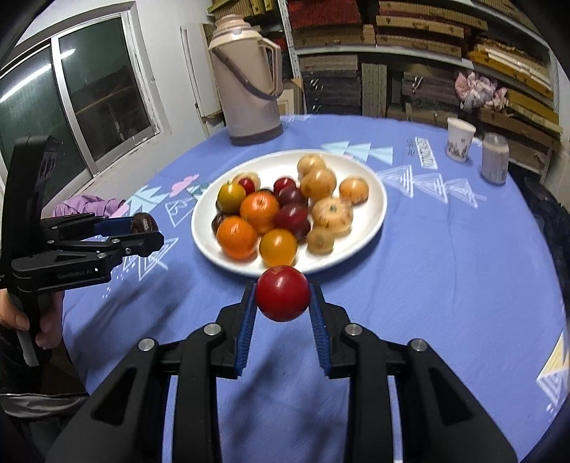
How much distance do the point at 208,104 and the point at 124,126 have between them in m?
0.670

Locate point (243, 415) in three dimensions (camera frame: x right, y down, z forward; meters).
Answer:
(-0.030, 0.145, 0.129)

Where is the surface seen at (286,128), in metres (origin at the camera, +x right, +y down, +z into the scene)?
(0.014, -0.314, 0.593)

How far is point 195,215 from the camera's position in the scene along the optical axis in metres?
0.278

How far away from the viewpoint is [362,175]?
29.6 centimetres

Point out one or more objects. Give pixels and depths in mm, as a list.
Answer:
- dark fruit [144, 223]: 171 mm
- small red fruit [283, 292]: 104 mm

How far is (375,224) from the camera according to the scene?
8.33 inches

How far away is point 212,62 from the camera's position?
1.363 feet

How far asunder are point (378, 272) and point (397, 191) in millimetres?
162

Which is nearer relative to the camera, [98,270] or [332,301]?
[98,270]

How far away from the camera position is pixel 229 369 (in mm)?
60

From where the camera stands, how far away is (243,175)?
328mm

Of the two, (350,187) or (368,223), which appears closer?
(368,223)

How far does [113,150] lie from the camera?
1.007 metres

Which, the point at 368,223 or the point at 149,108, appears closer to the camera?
the point at 368,223

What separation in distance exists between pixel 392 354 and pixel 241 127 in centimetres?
58.5

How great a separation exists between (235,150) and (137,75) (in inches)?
49.32

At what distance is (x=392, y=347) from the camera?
0.224ft
